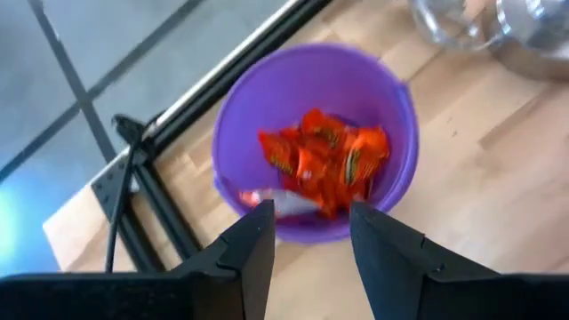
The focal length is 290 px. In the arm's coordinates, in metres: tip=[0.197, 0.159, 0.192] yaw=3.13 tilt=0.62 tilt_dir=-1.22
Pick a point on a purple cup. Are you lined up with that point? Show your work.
Purple cup: pixel (323, 76)
Where the gripper would land if it went straight down: (339, 221)
Error right in the picture ≈ -0.007 m
Error up in the picture ≈ 0.122 m
Picture right, in the arm's axes = (cos(yaw), sin(yaw)) = (cos(3.13), sin(3.13)) = (-1.000, 0.012)
Picture up, in the arm's axes = (-sin(yaw), cos(yaw)) = (-0.012, -1.000)
Move = error right × picture right + error up × picture up = -0.007 × (-1.000, 0.012) + 0.122 × (-0.012, -1.000) = (0.006, -0.122) m
New position = tip + move = (0.197, 0.159) + (0.006, -0.122) = (0.203, 0.037) m
Distance to move = √(0.006² + (-0.122)²) = 0.122 m
Lined up (within 0.02 m)? 0.122 ≥ 0.02, so no
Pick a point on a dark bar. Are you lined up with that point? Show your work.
Dark bar: pixel (180, 235)
Where the gripper would land if it went straight down: (339, 221)
Error right in the picture ≈ -0.183 m
Error up in the picture ≈ -0.011 m
Picture right, in the arm's axes = (cos(yaw), sin(yaw)) = (cos(3.13), sin(3.13)) = (-1.000, 0.012)
Picture up, in the arm's axes = (-sin(yaw), cos(yaw)) = (-0.012, -1.000)
Move = error right × picture right + error up × picture up = -0.183 × (-1.000, 0.012) + (-0.011) × (-0.012, -1.000) = (0.183, 0.009) m
New position = tip + move = (0.197, 0.159) + (0.183, 0.009) = (0.380, 0.168) m
Distance to move = √(0.183² + 0.009²) = 0.183 m
Lined up (within 0.02 m)? 0.183 ≥ 0.02, so no
